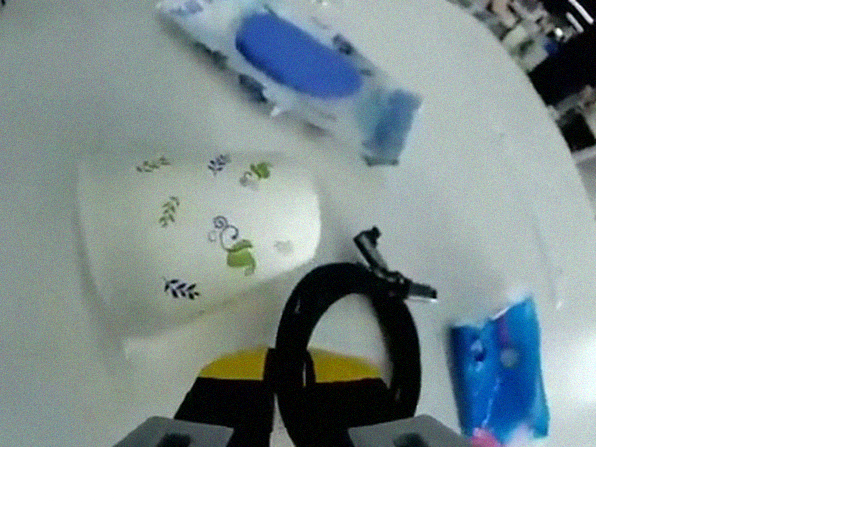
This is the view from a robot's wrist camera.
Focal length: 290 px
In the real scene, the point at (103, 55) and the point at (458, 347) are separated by 0.316 meters, point to point.
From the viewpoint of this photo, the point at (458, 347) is 0.164 meters away.
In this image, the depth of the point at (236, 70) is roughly 0.167 meters.
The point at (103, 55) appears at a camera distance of 0.148 meters.
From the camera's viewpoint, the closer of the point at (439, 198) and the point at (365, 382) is the point at (365, 382).
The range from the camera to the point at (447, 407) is 0.151 meters.
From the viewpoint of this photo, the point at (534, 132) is 0.418 meters away.
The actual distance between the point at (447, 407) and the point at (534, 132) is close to 0.539 meters.
